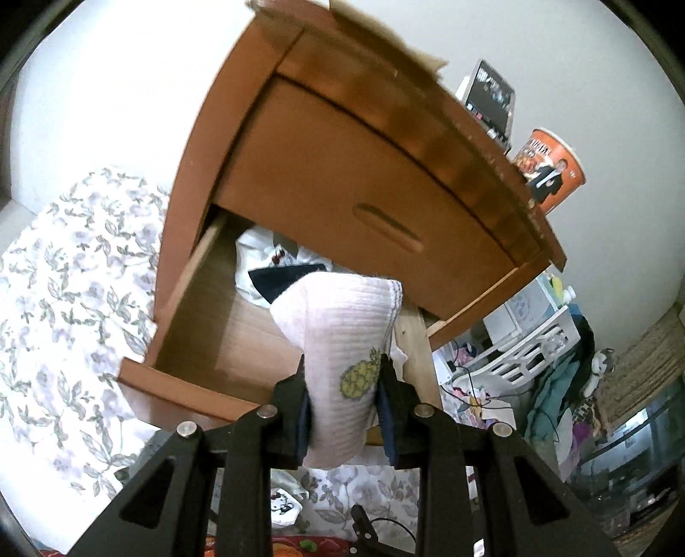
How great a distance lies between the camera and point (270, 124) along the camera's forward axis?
190 mm

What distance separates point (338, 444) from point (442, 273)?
28.8 cm

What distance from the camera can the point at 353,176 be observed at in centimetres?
23.3

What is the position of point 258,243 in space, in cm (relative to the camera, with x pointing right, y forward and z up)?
(-10.6, 32.1, 6.6)

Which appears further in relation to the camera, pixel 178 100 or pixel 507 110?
pixel 178 100

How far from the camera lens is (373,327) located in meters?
0.092

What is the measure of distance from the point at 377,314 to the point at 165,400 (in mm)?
138

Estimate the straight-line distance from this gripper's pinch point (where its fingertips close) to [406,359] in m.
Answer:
0.316

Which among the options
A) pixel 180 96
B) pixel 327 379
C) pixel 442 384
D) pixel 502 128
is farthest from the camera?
pixel 442 384

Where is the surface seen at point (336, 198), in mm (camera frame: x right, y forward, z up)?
(-5, 251, 96)

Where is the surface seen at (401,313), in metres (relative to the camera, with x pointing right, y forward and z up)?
(0.112, 0.478, -0.036)

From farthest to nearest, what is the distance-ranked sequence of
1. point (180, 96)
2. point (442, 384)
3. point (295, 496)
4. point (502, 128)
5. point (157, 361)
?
point (442, 384)
point (180, 96)
point (295, 496)
point (502, 128)
point (157, 361)

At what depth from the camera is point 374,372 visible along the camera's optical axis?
9.1 cm

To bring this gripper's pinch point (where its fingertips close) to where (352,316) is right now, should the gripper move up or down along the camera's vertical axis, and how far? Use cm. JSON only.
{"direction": "up", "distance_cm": 2.7}

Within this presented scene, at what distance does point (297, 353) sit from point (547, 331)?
32.11 inches

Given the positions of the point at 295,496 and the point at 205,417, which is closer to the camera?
the point at 205,417

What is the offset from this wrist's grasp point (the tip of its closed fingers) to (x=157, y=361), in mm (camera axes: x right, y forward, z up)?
(-141, 31, -17)

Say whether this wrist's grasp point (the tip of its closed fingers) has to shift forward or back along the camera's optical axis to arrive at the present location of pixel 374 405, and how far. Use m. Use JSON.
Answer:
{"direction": "back", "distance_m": 0.033}

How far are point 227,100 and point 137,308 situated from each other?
0.379m

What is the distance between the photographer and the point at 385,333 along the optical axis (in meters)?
0.098

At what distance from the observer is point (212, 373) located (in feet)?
0.788

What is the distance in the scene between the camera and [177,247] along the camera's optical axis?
270 millimetres

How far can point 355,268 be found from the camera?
0.319m

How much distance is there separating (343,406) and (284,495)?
12.55 inches

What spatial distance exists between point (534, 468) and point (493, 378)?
983mm

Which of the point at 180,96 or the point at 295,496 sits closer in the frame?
the point at 295,496

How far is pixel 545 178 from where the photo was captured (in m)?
0.244
